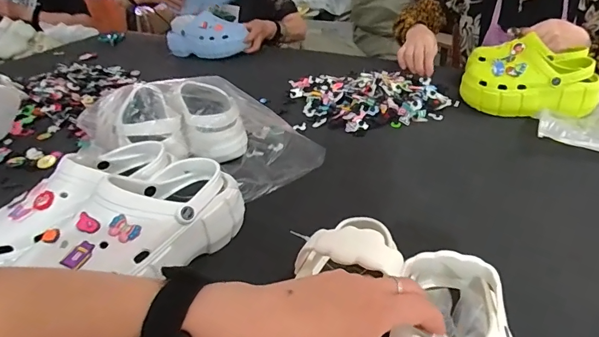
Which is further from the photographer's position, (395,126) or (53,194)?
(395,126)

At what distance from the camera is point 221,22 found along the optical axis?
1.148 metres

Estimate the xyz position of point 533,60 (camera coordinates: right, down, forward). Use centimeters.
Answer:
(44.6, -20.7, 73.3)

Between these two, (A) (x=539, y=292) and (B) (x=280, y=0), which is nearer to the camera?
(A) (x=539, y=292)

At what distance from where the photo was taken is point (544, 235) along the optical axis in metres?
0.498

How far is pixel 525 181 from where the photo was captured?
1.953ft

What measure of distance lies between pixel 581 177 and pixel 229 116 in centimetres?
56.7

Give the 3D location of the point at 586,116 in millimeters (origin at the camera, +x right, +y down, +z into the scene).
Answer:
(546, -98, 724)

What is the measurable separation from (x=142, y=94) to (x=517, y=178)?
621 mm

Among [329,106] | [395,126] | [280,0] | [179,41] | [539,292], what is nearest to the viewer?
[539,292]

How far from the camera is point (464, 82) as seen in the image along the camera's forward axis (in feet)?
2.672

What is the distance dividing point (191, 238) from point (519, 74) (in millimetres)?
656

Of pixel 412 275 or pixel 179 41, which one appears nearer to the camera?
pixel 412 275

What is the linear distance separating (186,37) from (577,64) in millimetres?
1013

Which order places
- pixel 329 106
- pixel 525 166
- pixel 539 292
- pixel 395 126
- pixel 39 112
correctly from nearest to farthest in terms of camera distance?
pixel 539 292 → pixel 525 166 → pixel 395 126 → pixel 329 106 → pixel 39 112

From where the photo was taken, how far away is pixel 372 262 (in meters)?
0.331

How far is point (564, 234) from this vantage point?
1.630 ft

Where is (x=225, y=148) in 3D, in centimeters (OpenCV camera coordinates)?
(-12.3, -3.5, 70.4)

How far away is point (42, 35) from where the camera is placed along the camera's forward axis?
1583 mm

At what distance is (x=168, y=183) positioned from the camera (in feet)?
1.828

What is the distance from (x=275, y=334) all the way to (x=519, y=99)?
71.0 centimetres

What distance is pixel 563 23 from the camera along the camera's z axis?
2.659 ft

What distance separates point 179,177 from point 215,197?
7.8 centimetres
